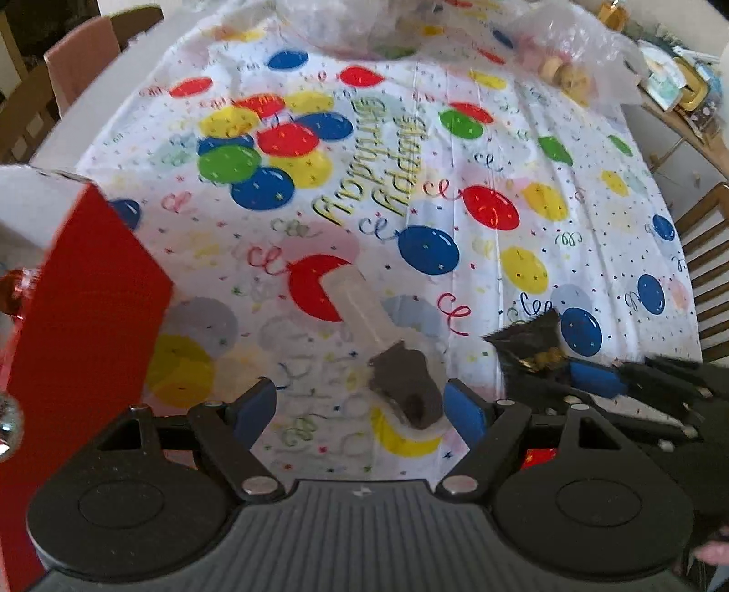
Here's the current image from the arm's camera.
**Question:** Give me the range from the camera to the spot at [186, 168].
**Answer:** 8.9 in

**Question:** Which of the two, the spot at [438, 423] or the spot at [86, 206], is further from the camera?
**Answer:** the spot at [438, 423]

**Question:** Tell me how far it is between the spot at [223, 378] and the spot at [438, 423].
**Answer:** 4.9 in

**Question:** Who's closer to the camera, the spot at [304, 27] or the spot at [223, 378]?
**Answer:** the spot at [223, 378]

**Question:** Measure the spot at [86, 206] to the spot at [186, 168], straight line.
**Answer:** 5.8 in

